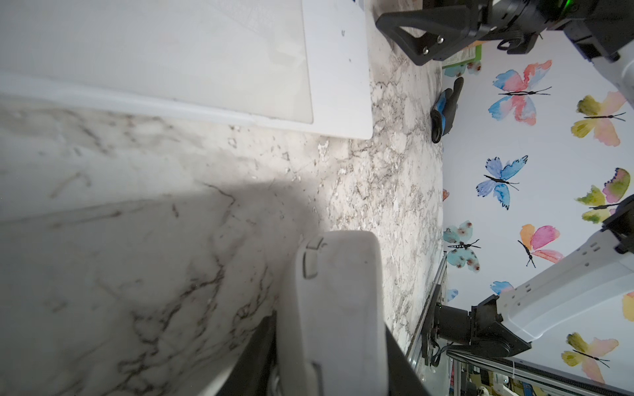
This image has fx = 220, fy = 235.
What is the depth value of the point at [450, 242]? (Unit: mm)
Roughly 724 mm.

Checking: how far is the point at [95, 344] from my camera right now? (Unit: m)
Its depth is about 0.061 m.

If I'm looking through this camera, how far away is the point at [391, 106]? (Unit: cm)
Close to 26.5 cm.

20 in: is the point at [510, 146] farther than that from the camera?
Yes

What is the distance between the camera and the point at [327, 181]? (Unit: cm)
Looks like 15.3 cm.

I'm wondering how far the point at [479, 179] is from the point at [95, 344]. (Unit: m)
About 0.815 m, straight-line.

